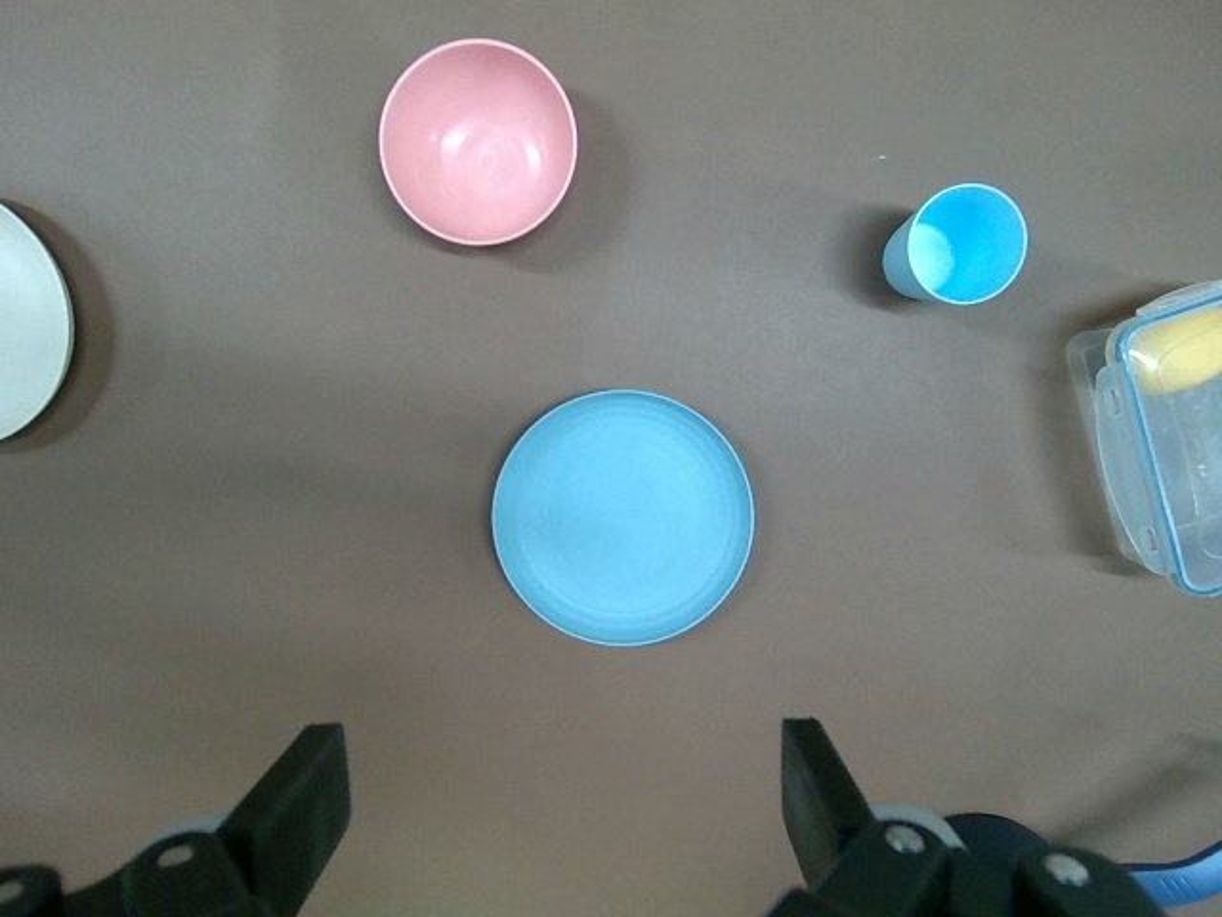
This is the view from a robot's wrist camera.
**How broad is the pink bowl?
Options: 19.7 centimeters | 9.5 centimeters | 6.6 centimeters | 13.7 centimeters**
13.7 centimeters

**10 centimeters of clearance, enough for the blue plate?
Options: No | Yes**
No

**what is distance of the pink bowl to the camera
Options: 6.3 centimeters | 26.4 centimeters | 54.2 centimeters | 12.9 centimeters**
54.2 centimeters

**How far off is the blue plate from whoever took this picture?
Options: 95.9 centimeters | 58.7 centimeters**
58.7 centimeters

